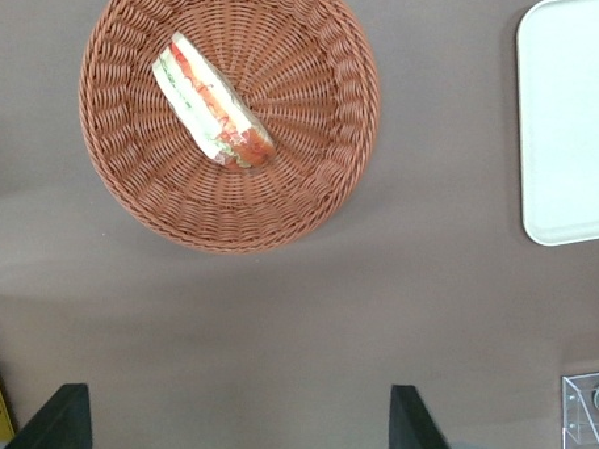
- Viewing the camera frame through a mirror by mistake, on which side of the gripper would the sandwich seem to be, right or left?
= right
- Should someone push the sandwich rightward, as the camera sees it, to bring it within the gripper's reach?
= yes
